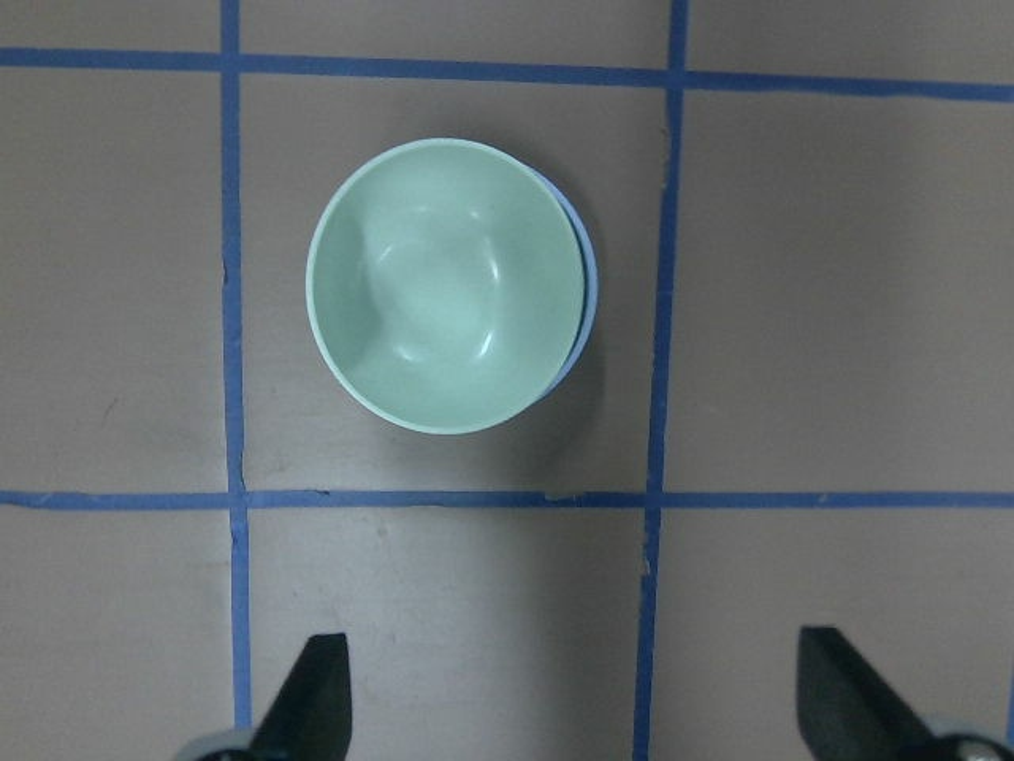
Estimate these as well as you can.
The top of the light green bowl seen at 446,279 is 2.4 inches above the table.
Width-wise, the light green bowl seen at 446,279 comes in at 5.3 inches.
